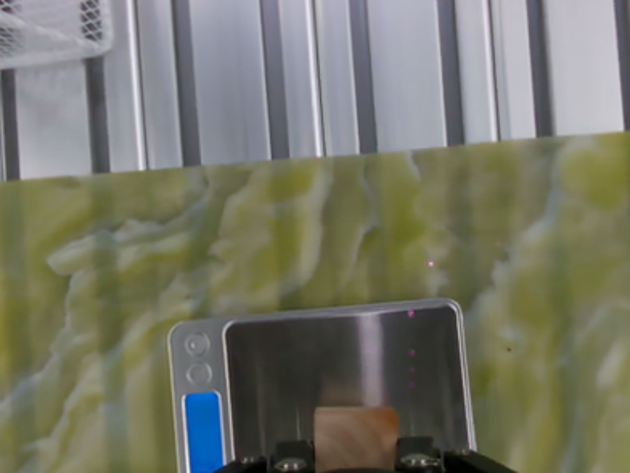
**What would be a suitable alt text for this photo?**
A wrist-camera view of a wooden block at the gripper, above a silver device with a blue panel on a green marbled surface.

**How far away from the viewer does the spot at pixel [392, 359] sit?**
roughly 30.5 cm

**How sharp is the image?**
It is somewhat soft and blurry, with little fine detail.

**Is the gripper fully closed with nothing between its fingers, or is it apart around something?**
Apart, around something

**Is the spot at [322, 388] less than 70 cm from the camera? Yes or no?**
yes

